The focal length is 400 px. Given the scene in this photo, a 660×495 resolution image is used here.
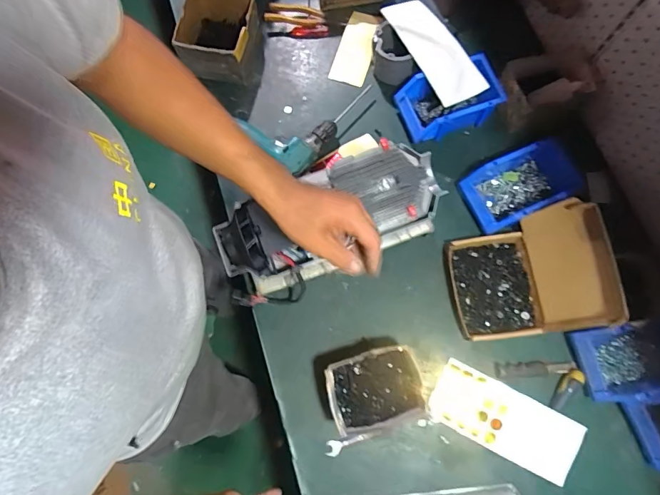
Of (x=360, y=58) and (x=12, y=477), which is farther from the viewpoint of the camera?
(x=360, y=58)

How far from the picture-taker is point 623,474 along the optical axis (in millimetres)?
672

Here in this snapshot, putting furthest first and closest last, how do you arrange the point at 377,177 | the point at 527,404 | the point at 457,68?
the point at 457,68 > the point at 527,404 > the point at 377,177

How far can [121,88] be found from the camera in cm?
40.8

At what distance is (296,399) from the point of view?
70.9 centimetres

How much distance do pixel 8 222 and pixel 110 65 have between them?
25.4 cm

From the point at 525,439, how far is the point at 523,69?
26.41 inches

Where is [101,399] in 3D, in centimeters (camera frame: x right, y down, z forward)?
(-15.1, 10.0, 26.7)

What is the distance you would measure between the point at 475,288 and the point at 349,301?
23.0 centimetres

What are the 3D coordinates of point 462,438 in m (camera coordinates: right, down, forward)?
(0.223, 0.323, 0.681)

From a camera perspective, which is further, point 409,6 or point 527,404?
point 409,6

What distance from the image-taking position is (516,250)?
74.5 centimetres

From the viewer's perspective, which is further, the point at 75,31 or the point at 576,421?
the point at 576,421

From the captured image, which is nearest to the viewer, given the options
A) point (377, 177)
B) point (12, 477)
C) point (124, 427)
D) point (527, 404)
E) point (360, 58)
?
point (12, 477)

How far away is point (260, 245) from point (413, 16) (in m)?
0.59

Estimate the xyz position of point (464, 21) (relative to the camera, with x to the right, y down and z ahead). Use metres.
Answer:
(0.295, -0.493, 0.879)

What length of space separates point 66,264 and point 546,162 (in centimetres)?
80.9

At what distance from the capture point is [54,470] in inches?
9.41

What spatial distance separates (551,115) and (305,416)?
726 millimetres

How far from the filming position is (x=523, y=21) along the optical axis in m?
0.81

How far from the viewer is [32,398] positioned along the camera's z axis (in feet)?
0.72

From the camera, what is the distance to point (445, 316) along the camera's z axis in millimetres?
726

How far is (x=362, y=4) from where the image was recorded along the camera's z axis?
2.933ft
